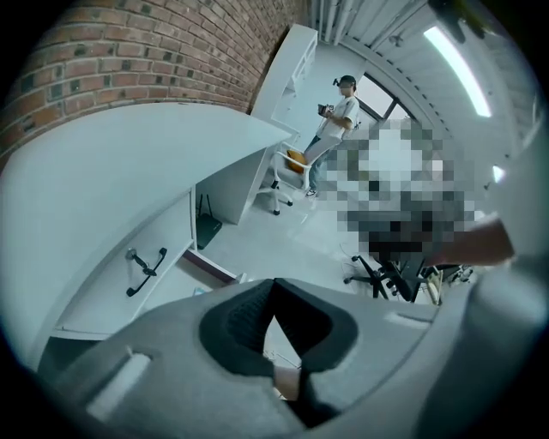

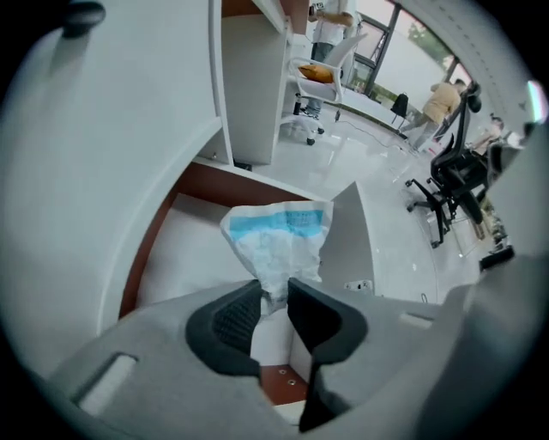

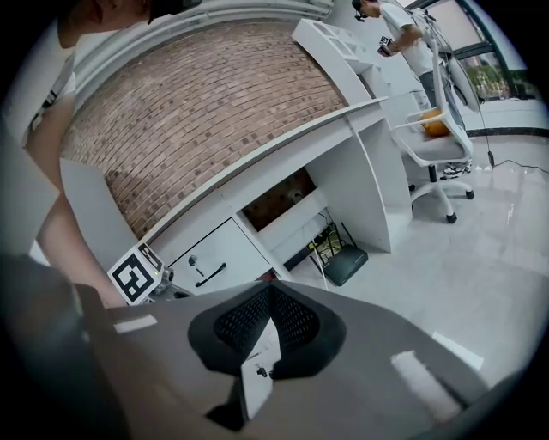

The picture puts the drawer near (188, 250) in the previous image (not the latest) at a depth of 20 cm.
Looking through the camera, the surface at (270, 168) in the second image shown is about 75 cm away.
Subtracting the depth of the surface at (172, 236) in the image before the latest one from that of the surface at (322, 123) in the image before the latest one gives 106 cm.
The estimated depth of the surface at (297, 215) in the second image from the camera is 12 cm.
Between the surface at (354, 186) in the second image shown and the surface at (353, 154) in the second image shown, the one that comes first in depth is the surface at (354, 186) in the second image shown.
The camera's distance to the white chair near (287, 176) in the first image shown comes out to 107 cm.
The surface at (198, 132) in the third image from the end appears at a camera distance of 24 cm.
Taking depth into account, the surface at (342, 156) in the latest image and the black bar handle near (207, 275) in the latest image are 67 cm apart.
